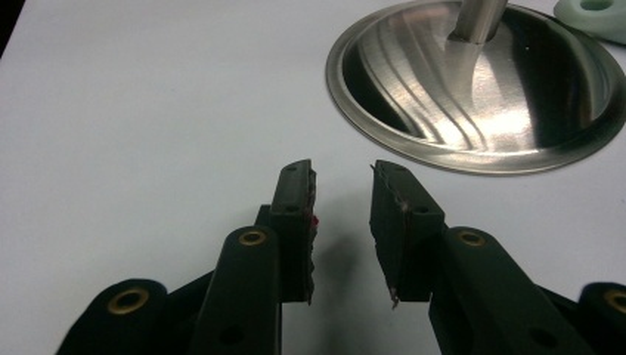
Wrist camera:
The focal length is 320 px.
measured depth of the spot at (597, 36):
174 mm
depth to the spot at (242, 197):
134 mm
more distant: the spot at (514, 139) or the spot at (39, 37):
The spot at (39, 37)
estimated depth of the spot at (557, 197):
120 mm
